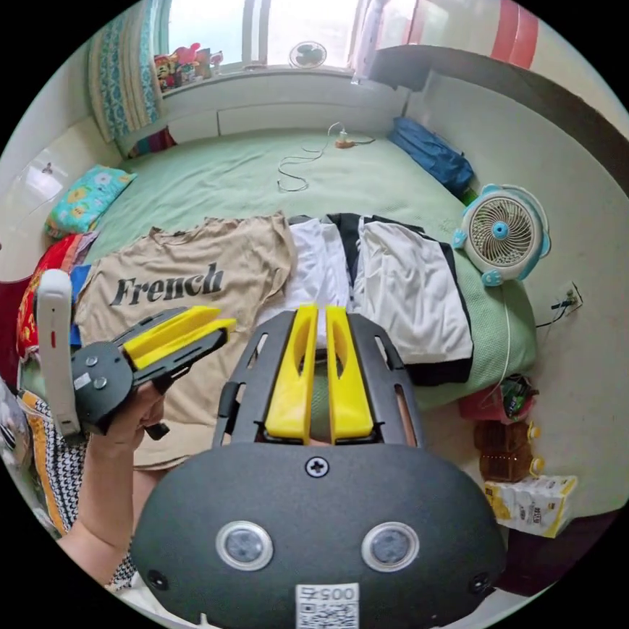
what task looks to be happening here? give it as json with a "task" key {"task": "arranging or folding clothes on a bed"}
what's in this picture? a fisheye view of a bedroom shows clothes laid out on a green bed, with two grippers with yellow jaws in front and a fan off to the right.
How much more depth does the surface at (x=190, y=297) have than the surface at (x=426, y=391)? approx. 0.059 m
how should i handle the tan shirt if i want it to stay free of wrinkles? lift it gently by the shoulders and lay it flat, smoothing it out before folding.
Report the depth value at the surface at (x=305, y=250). approx. 0.417 m
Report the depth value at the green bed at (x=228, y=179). approx. 0.676 m
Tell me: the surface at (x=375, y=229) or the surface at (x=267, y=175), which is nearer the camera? the surface at (x=375, y=229)
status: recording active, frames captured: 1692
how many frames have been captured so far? 1692 frames have been captured so far.
